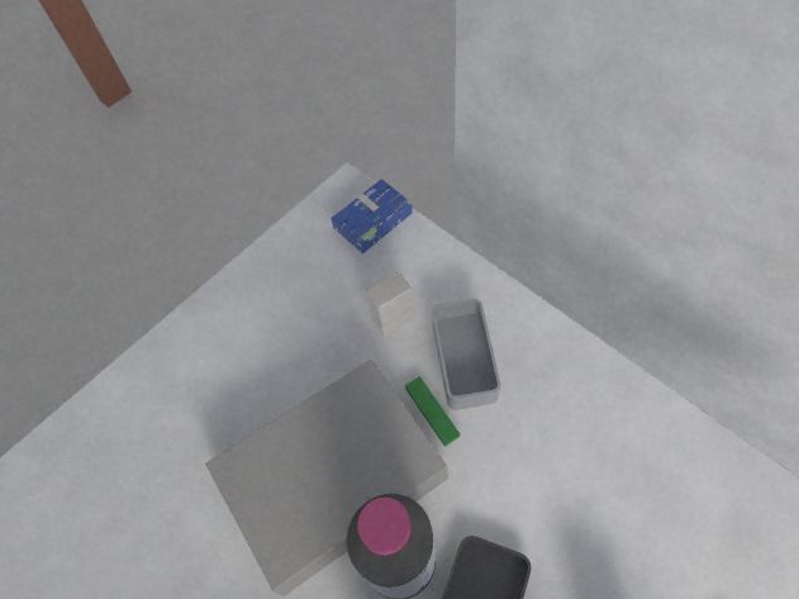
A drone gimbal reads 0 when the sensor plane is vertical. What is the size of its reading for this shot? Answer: 61 degrees
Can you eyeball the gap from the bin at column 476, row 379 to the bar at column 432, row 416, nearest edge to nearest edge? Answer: 0.7 centimeters
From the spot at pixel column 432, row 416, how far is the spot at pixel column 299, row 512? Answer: 13.1 centimeters
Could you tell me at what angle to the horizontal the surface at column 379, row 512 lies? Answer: 0 degrees
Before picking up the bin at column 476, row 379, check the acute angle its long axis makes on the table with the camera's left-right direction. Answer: 82 degrees
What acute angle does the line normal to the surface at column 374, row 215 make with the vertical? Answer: 0 degrees
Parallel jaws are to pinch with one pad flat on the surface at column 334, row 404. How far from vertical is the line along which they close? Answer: 0 degrees
